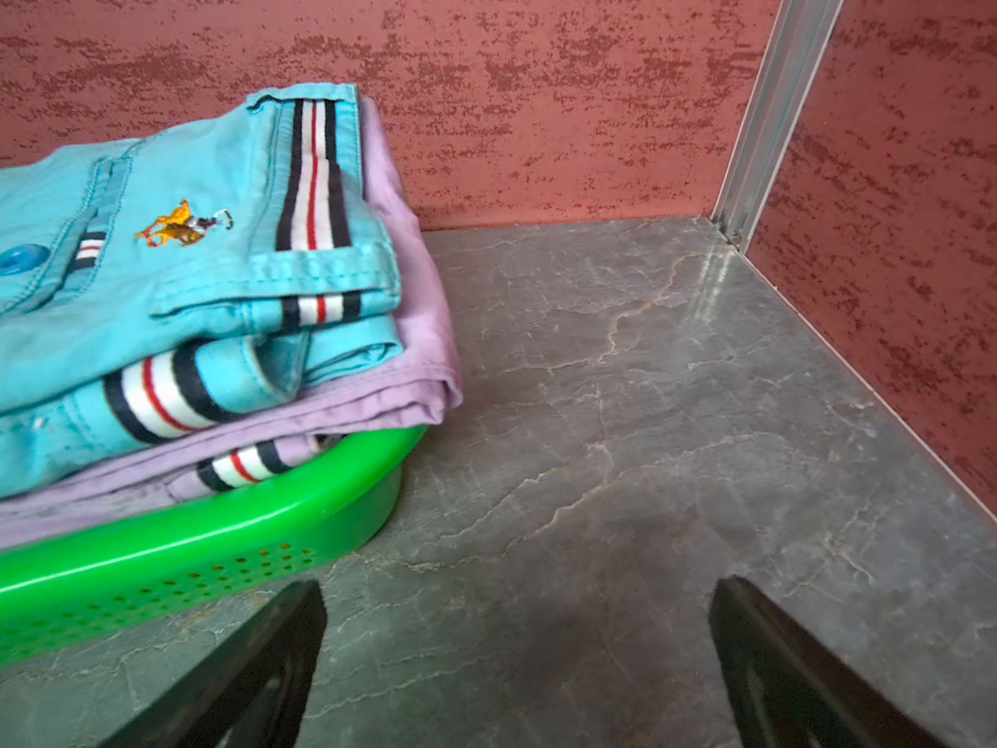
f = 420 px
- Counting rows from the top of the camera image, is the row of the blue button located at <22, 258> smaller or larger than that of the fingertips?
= Smaller.
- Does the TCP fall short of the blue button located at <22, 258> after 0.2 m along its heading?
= No.
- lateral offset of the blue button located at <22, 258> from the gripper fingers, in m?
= 0.177 to the left
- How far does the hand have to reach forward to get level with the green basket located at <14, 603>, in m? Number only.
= 0.010
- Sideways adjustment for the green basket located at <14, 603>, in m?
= 0.133 to the left
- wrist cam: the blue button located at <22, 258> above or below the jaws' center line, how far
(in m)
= 0.054 up
